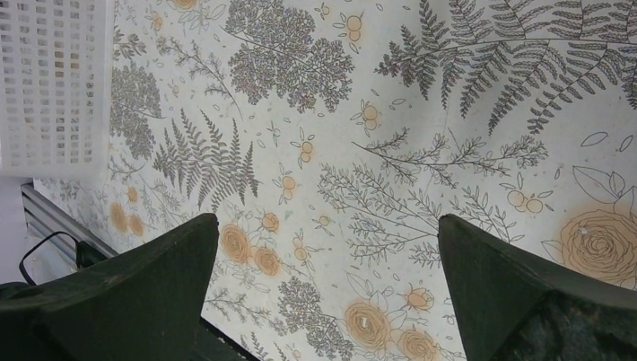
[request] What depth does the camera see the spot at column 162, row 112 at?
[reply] The spot at column 162, row 112 sits about 39.7 cm away.
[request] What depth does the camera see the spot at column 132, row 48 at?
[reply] The spot at column 132, row 48 sits about 40.5 cm away.
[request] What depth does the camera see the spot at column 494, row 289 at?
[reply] The spot at column 494, row 289 sits about 9.9 cm away.
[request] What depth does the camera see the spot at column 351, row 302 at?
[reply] The spot at column 351, row 302 sits about 30.8 cm away.
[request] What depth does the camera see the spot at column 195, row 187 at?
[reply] The spot at column 195, row 187 sits about 39.3 cm away.
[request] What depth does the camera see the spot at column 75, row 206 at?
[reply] The spot at column 75, row 206 sits about 56.8 cm away.
